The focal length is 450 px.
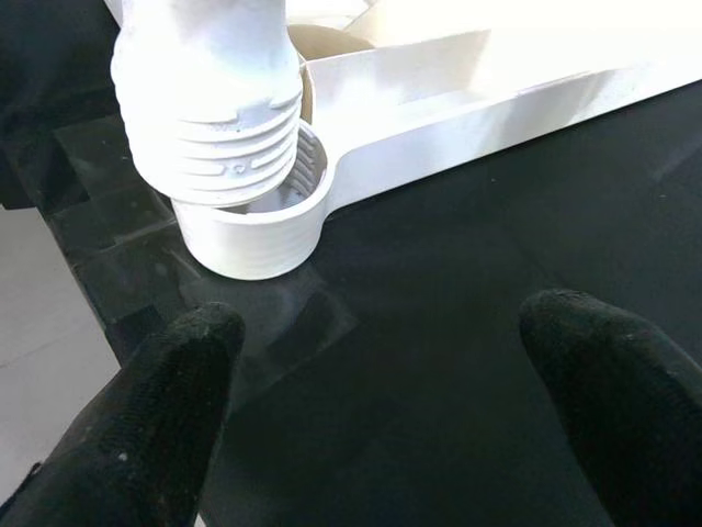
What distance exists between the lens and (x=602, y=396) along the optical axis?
0.074 m

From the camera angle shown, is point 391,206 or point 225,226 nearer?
point 225,226

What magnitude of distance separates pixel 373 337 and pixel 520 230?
136mm

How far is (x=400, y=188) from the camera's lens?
11.48 inches

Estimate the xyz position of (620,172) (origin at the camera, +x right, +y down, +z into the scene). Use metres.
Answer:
(0.214, -0.072, 0.360)

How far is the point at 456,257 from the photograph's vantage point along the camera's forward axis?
0.889ft

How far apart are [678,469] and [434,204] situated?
0.241 m

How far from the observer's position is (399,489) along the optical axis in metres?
0.188

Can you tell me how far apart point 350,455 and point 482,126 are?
217mm

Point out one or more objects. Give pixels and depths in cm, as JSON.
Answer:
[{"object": "corner socket", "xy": [256, 226], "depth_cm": 19.1}]

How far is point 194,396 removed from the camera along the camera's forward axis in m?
0.073

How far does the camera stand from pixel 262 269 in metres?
0.228

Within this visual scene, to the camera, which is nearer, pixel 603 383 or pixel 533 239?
pixel 603 383

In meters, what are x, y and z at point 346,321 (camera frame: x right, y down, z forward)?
(-0.005, 0.030, 0.232)

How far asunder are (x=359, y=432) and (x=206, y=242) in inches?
4.39

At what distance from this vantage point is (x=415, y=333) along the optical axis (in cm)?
23.4

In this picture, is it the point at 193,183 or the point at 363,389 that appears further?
the point at 363,389

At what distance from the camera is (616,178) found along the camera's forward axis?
35.5 cm
